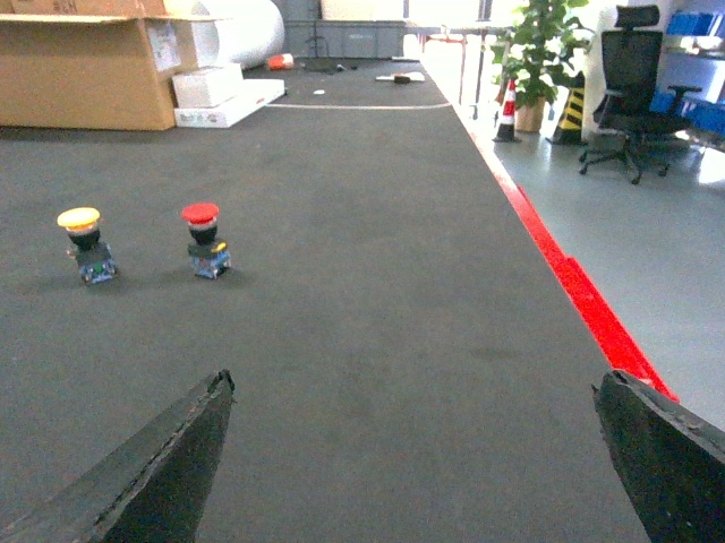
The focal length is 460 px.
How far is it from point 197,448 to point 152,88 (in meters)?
1.211

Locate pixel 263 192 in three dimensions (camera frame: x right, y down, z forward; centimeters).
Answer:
(-18.3, -14.9, 77.8)

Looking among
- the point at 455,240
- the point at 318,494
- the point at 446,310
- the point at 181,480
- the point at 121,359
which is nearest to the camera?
the point at 181,480

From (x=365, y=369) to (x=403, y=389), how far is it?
40 mm

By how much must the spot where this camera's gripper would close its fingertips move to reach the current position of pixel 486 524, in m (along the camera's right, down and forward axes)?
(0.062, 0.129, 0.178)

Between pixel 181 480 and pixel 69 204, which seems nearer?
pixel 181 480

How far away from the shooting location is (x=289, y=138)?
3.568 ft

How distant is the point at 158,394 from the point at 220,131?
3.019 feet

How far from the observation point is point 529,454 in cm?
32.1

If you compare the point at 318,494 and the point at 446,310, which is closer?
the point at 318,494

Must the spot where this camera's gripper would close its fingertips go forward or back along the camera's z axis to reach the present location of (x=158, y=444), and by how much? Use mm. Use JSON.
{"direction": "back", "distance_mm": 26}

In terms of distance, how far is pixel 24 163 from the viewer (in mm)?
910

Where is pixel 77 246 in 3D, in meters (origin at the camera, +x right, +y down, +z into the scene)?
(-0.315, -0.036, 0.487)

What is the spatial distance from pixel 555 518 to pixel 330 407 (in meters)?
0.171

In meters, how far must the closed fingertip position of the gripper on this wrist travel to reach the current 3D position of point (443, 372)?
0.301

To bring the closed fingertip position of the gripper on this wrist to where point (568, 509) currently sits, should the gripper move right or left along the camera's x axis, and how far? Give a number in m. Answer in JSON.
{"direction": "right", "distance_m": 0.116}

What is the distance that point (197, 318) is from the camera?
454 millimetres

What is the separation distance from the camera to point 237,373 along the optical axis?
0.388 metres

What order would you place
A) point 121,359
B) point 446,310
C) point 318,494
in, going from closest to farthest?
point 318,494 → point 121,359 → point 446,310

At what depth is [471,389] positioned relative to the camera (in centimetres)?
37.4

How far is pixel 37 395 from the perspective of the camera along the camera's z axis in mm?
365

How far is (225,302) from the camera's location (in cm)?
47.8

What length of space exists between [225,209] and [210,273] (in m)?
0.221

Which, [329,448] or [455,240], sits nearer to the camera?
[329,448]

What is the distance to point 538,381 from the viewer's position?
38.3 cm

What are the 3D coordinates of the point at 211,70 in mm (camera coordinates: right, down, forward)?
(-420, -553, 1197)

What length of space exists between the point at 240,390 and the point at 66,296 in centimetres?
25.8
